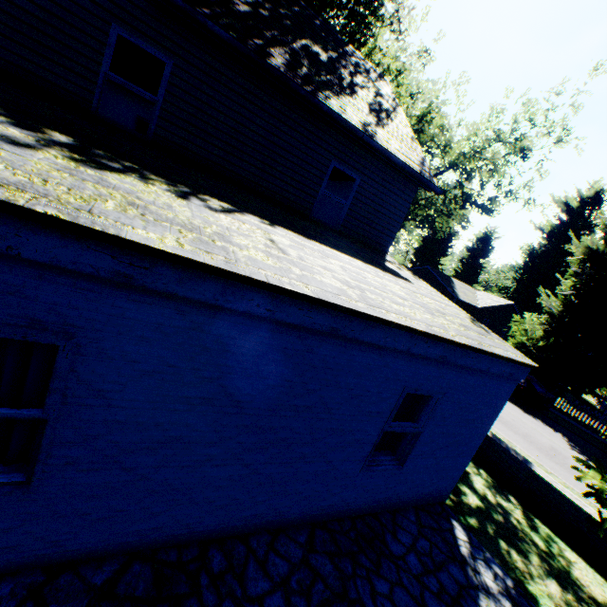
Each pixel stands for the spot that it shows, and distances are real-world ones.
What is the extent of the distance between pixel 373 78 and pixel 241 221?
1105 centimetres

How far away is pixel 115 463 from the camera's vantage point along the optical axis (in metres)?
2.94

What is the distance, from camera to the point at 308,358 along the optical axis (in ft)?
11.5

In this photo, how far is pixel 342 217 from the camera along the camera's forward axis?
8.66m

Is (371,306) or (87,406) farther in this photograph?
(371,306)

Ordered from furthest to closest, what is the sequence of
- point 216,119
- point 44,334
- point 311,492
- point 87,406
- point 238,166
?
point 238,166 > point 216,119 > point 311,492 > point 87,406 > point 44,334

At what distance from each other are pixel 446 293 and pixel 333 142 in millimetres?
34980

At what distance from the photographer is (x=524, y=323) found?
71.1 ft

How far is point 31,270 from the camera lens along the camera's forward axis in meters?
2.13

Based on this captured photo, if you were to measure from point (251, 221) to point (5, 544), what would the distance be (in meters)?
4.32

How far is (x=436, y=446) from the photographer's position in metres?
5.51

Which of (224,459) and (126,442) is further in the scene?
(224,459)

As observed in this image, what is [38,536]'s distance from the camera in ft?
9.45

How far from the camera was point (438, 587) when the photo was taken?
4555 millimetres

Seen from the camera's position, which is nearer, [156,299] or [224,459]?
[156,299]

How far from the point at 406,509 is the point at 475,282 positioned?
5361 centimetres

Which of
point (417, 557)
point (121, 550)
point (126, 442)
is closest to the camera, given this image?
point (126, 442)

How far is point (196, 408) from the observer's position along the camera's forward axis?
310cm

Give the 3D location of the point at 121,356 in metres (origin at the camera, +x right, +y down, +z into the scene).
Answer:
(-1.56, 0.45, 2.60)

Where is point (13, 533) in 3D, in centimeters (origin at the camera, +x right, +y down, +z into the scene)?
(-264, 210, 277)

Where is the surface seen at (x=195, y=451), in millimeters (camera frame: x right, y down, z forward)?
(-1169, 1611, 3295)

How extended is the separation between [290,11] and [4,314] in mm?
11617

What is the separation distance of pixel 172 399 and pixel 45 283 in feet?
4.75
